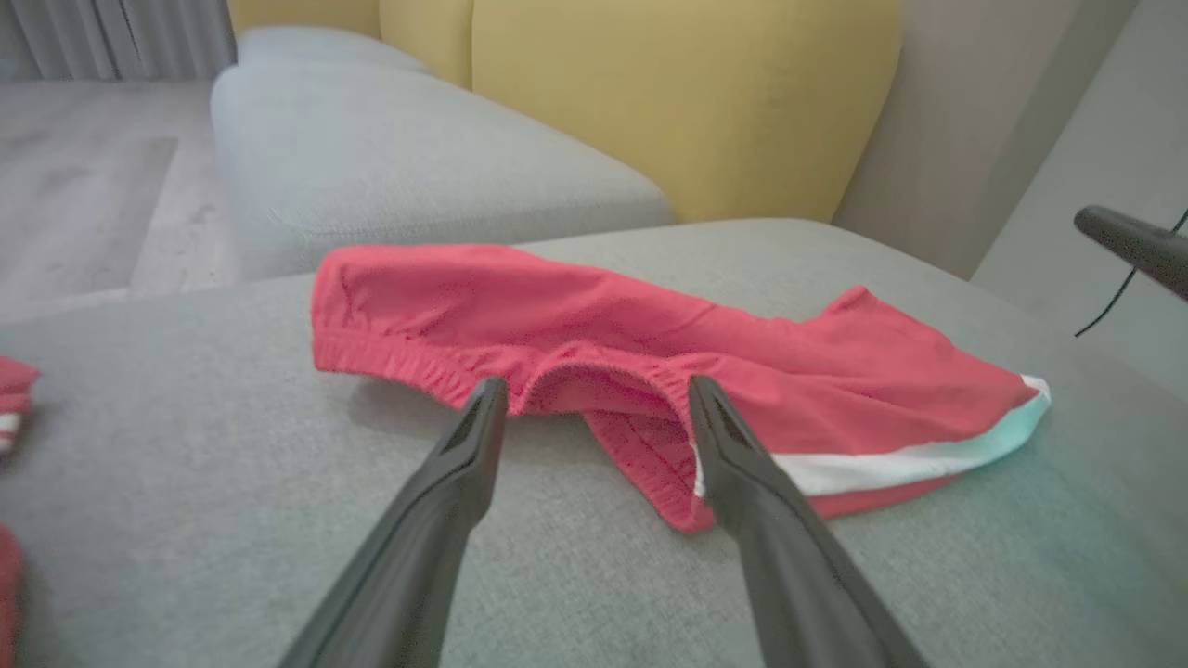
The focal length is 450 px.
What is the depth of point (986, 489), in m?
0.215
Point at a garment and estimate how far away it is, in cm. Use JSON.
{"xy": [880, 411], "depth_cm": 19.3}
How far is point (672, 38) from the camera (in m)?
0.696
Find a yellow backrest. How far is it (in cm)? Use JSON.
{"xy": [724, 91], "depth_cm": 64.0}
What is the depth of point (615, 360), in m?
0.175
